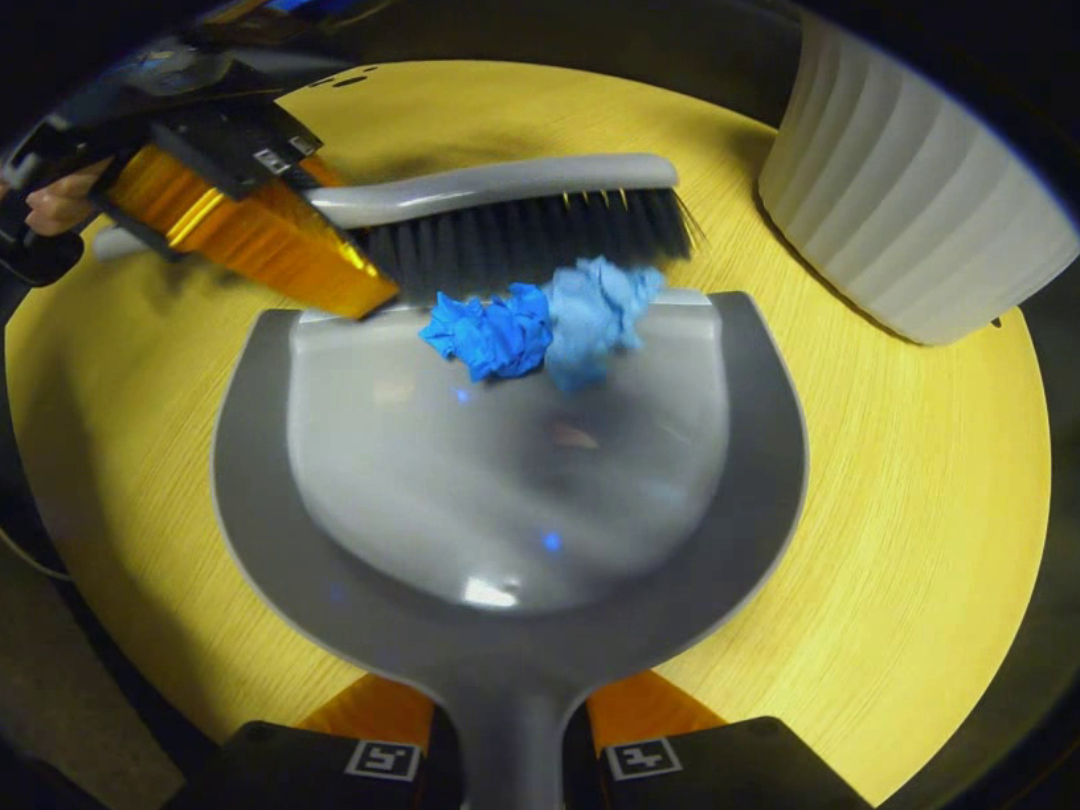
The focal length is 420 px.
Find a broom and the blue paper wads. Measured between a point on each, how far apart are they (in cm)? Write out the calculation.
Broom: at (514, 211), depth ≈ 15.0 cm
Blue paper wads: at (535, 328), depth ≈ 16.6 cm
Gap in the image plane ≈ 5.7 cm
Depth gap = 16.6 - 15.0 = 1.6 cm
Straight-line distance = √(gap in the image plane² + depth gap²) = √(5.7² + 1.6²) = 5.9 cm
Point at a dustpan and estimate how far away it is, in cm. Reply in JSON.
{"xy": [502, 498], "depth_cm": 16.7}
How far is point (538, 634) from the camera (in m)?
0.13
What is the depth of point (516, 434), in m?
0.17
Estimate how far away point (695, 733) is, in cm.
6.7
